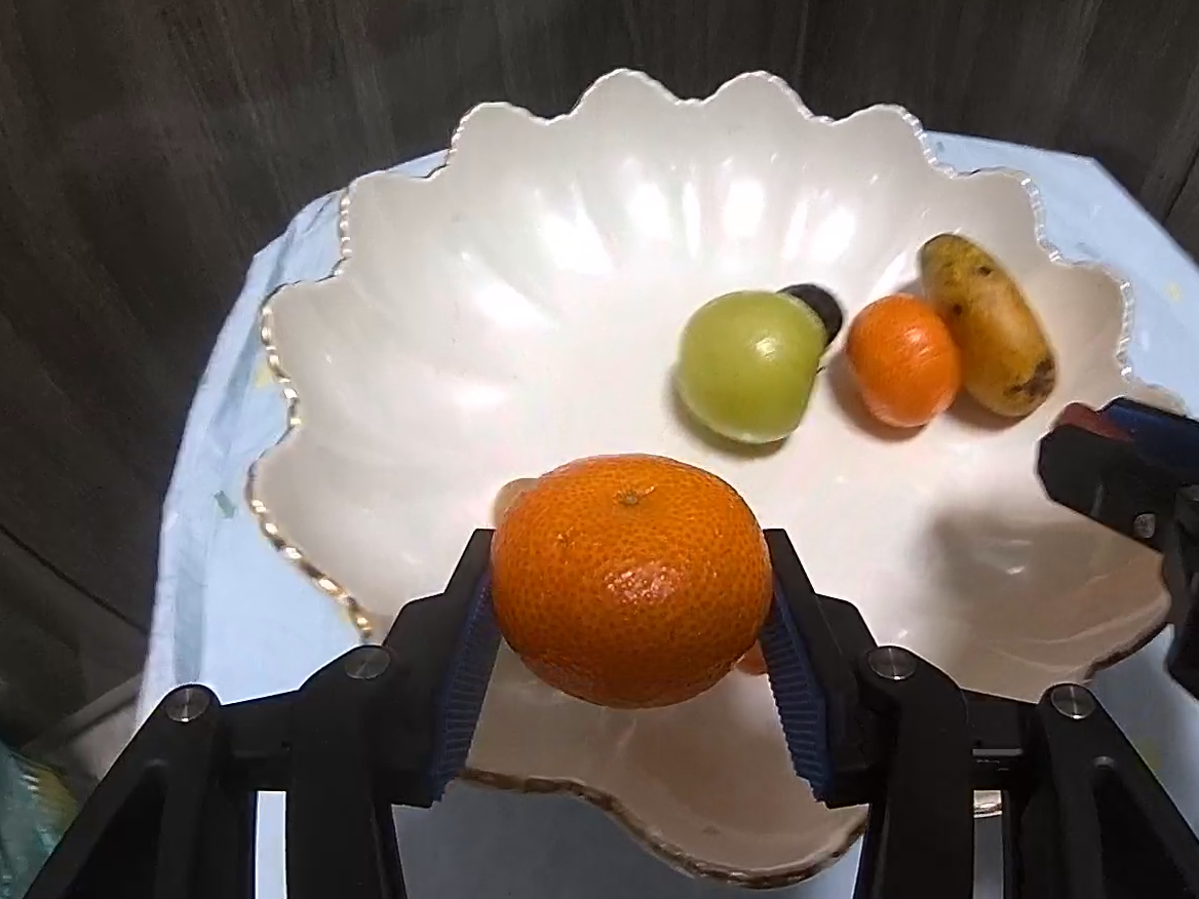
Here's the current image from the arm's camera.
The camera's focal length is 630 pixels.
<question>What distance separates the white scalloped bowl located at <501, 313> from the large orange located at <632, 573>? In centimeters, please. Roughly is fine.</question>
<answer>about 16 cm</answer>
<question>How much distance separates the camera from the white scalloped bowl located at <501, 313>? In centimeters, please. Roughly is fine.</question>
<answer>about 23 cm</answer>
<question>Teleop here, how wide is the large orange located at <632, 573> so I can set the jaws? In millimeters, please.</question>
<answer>about 44 mm</answer>
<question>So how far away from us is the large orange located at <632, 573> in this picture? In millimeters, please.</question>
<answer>about 87 mm</answer>
